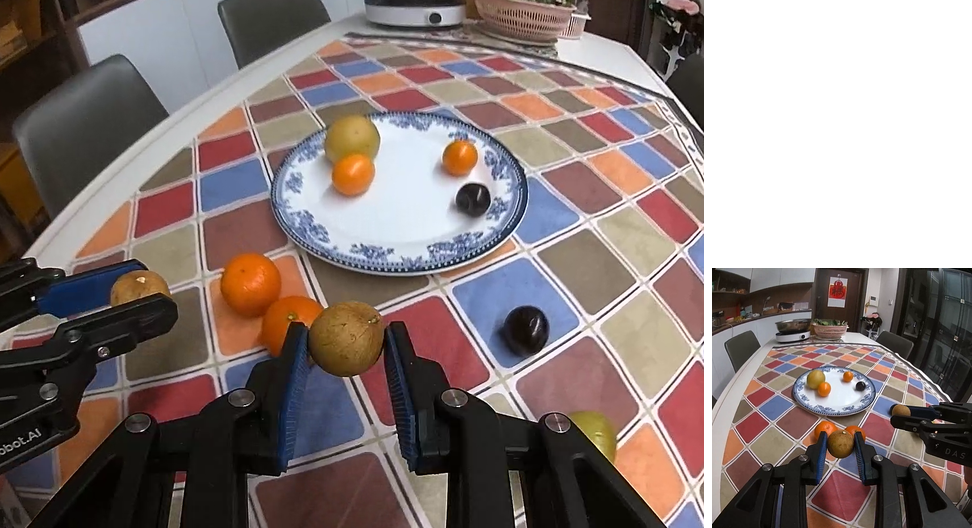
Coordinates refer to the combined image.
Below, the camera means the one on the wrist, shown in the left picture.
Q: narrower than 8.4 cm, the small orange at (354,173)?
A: yes
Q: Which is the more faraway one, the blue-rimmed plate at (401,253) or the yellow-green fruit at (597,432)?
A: blue-rimmed plate
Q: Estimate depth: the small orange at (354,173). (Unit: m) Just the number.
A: 0.275
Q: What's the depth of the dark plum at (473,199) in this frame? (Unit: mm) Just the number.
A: 247
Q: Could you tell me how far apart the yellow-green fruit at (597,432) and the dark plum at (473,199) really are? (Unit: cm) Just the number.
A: 18.2
